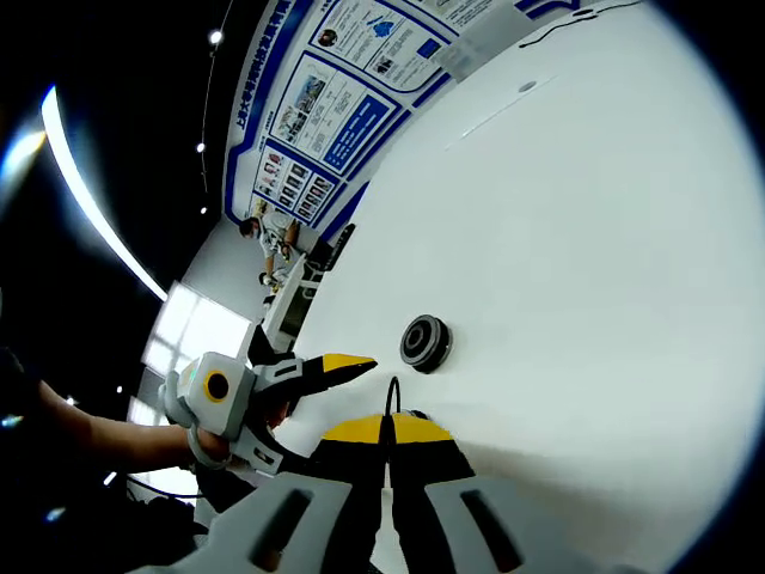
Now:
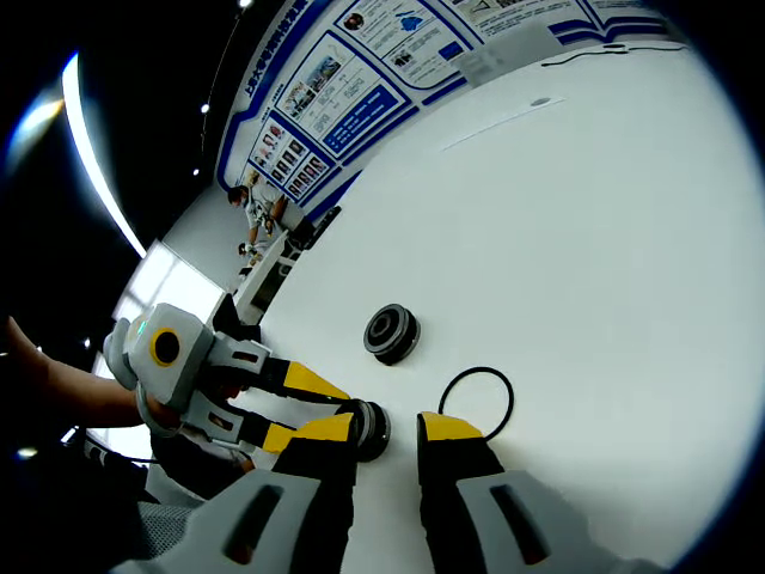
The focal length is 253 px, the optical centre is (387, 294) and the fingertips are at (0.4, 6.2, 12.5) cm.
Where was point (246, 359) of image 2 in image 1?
[287, 371]
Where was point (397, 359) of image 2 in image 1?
[434, 366]
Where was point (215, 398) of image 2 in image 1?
[260, 435]
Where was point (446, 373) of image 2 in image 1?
[483, 378]
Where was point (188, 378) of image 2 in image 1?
[238, 410]
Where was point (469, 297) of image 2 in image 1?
[494, 299]
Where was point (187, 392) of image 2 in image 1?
[238, 423]
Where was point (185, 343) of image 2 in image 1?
[233, 381]
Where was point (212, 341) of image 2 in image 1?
[254, 378]
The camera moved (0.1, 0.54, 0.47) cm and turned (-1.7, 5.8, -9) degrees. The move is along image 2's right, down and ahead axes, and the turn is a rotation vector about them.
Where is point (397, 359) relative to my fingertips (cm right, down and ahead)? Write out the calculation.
In image 1: (434, 366)
Lens distortion: small
With the camera's turn undone = (434, 366) rotated by (1.7, -5.8, 9) degrees = (397, 362)
Shift in y = 362 - 359 = 3 px, too small to triangulate
Depth ≈ 17.8 cm
Right of the camera = (x - centre x) × depth / focal length = (397 - 387) × 17.8 / 253 = 0.7 cm
Down from the camera = (y - centre y) × depth / focal length = (359 - 294) × 17.8 / 253 = 4.6 cm
Offset = (right, down, depth) - fingertips = (0.7, 4.6, 17.8) - (0.4, 6.2, 12.5) = (0.3, -1.6, 5.3) cm
Between the fingers? no
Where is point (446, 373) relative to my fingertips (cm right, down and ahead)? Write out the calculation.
In image 1: (483, 378)
Lens distortion: small
With the camera's turn undone = (483, 378) rotated by (1.7, -5.8, 9) degrees = (441, 379)
Shift in y = 379 - 373 = 6 px, too small to triangulate
Depth ≈ 14.5 cm
Right of the camera ≈ 3.6 cm
Down from the camera ≈ 4.8 cm
Offset = (right, down, depth) - fingertips = (3.6, 4.8, 14.5) - (0.4, 6.2, 12.5) = (3.2, -1.4, 2.0) cm
Between the fingers? no
